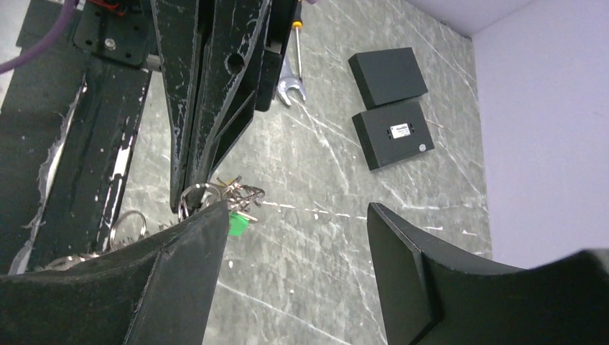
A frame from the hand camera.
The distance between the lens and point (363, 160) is 540 millimetres.
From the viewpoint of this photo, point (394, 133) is 557 millimetres away.
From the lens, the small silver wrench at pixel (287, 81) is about 483 millimetres away.
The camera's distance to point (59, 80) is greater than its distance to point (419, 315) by 255 millimetres.
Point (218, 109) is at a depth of 145 millimetres.
